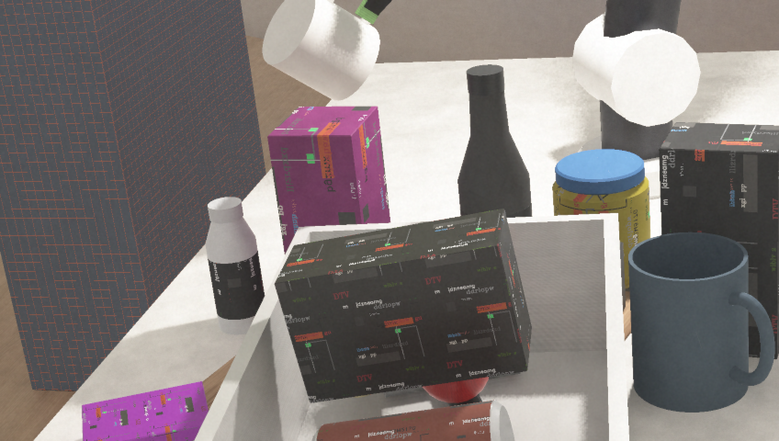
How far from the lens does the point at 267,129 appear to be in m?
4.362

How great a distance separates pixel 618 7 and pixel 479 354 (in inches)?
22.90

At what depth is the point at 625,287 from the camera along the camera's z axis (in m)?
1.220

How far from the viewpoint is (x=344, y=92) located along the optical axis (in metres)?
1.329

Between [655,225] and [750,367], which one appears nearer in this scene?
[750,367]

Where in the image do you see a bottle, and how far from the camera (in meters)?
(233, 265), 1.201 meters

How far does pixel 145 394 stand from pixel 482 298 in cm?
32.4

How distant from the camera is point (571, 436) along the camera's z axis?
1.003 metres

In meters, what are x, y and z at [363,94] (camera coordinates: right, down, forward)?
(-0.036, -0.173, 1.865)

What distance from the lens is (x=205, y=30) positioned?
118.42 inches

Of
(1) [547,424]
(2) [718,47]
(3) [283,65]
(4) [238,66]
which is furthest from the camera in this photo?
(2) [718,47]

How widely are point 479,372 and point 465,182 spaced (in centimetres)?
23.5

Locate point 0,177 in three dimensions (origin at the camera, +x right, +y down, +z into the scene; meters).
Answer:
(-0.768, -0.084, 2.689)

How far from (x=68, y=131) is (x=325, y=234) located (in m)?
1.612

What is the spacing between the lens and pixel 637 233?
3.954ft

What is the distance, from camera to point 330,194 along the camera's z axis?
1144 millimetres

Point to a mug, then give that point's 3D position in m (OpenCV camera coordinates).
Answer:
[694, 322], at (0.223, 0.075, 0.997)

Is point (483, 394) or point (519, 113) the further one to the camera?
point (519, 113)

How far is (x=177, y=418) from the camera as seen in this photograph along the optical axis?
1041 mm
